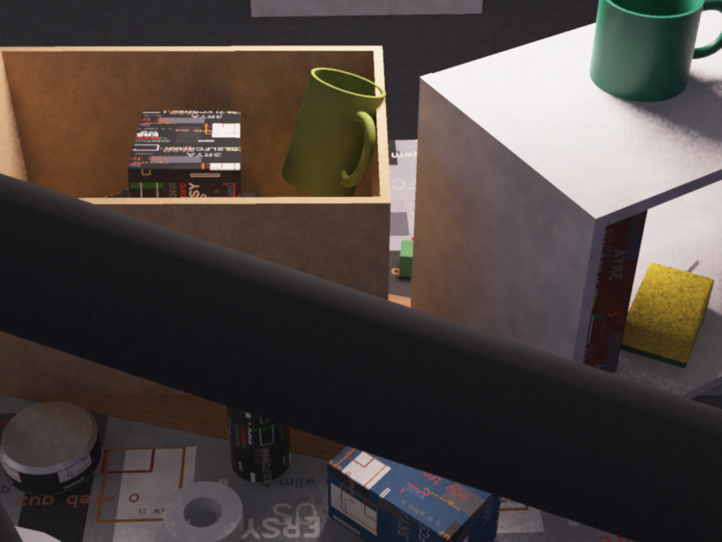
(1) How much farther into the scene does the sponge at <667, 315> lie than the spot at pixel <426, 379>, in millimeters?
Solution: 604
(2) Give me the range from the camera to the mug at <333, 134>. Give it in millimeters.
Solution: 1085
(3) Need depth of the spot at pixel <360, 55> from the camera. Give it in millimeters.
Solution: 1180
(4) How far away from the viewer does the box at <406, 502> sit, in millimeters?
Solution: 937
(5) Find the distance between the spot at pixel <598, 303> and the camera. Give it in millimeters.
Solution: 1065
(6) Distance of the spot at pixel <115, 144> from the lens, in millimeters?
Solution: 1243
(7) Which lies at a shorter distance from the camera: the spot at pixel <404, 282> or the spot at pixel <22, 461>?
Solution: spot at pixel <22, 461>
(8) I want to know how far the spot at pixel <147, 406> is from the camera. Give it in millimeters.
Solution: 1108
